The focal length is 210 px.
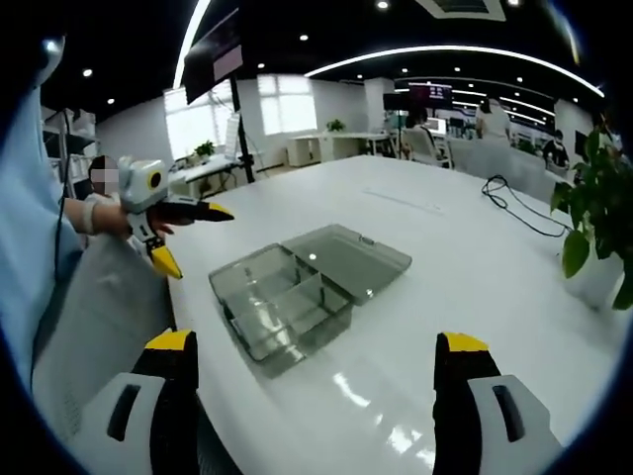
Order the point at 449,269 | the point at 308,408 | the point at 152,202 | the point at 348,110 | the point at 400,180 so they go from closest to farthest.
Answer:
1. the point at 308,408
2. the point at 152,202
3. the point at 449,269
4. the point at 400,180
5. the point at 348,110

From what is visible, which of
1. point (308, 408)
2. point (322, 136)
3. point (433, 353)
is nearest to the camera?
point (308, 408)

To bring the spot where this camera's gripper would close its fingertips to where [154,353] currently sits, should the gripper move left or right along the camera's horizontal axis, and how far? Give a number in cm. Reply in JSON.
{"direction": "left", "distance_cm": 7.5}

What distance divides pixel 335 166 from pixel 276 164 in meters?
4.290

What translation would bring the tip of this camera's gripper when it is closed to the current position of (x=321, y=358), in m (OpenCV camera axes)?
(0.001, 0.059, 0.067)

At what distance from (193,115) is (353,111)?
4415 millimetres

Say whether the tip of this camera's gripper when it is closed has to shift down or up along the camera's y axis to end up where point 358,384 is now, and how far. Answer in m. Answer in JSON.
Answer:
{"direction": "down", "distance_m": 0.073}

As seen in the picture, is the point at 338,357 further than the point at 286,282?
No

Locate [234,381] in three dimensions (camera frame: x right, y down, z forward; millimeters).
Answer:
(-85, 144, 169)

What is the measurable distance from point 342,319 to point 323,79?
20.791ft

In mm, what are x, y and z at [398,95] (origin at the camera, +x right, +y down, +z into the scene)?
(1357, -2463, 2693)

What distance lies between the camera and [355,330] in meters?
0.220

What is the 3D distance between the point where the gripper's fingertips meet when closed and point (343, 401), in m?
0.089

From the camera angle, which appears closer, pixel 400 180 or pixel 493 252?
pixel 493 252

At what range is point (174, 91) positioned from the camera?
9.402 ft

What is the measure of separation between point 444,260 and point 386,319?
0.160 m

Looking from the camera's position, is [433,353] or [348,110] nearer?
[433,353]

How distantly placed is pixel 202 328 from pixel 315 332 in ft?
0.532

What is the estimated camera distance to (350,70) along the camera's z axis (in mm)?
4082

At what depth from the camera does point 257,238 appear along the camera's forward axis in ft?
1.389

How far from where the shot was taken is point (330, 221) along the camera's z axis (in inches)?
18.11

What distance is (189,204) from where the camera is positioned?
0.773ft

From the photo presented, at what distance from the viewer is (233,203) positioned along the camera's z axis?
0.655m

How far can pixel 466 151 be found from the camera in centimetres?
133.1

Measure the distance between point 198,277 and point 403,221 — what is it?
0.426 m

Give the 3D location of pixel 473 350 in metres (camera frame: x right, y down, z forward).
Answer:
(0.076, 0.053, 0.070)

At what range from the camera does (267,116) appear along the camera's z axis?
4.276 m
